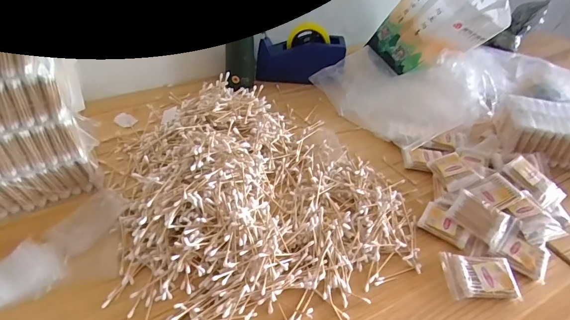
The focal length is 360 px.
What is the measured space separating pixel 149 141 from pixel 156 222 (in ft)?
0.62

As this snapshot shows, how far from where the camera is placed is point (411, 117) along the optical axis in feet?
2.45

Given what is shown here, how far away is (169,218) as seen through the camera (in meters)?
0.48

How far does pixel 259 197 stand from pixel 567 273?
1.525 ft

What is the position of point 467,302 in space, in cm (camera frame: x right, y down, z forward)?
(24.5, 19.1, 48.2)

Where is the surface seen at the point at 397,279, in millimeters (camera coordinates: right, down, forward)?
(156, 166, 500)

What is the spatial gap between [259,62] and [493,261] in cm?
60.1

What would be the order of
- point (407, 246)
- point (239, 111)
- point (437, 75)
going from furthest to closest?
1. point (437, 75)
2. point (239, 111)
3. point (407, 246)

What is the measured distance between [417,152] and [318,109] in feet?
0.75

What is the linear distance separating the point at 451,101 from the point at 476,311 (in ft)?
1.53

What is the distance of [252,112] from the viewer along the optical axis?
0.66 m

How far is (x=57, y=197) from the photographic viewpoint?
554 mm

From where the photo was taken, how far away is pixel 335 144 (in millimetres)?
679

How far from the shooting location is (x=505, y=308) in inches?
18.95

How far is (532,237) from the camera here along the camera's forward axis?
21.11 inches

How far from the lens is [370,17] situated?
925mm

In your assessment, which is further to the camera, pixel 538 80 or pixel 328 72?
pixel 538 80

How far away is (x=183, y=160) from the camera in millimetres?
543

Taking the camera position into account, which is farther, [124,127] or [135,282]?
[124,127]

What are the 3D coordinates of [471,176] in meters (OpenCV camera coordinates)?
(0.315, 0.028, 0.609)

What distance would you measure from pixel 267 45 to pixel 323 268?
53.4cm

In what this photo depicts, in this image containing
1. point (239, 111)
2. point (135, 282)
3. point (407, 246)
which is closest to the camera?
point (135, 282)

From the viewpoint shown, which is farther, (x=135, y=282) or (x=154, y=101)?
(x=154, y=101)
